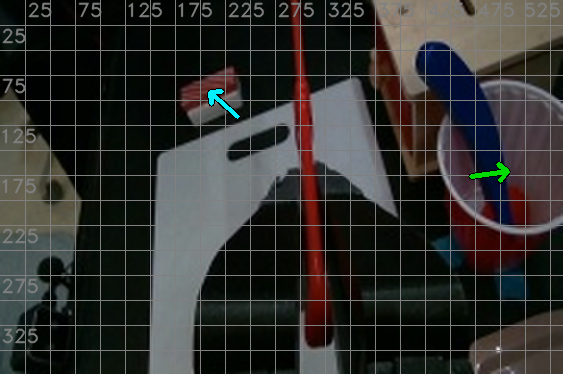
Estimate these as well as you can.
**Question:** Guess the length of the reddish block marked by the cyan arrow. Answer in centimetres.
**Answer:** 7.6

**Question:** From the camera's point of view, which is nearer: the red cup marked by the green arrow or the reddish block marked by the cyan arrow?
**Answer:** red cup

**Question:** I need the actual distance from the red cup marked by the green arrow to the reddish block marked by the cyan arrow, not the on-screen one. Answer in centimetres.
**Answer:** 33.5

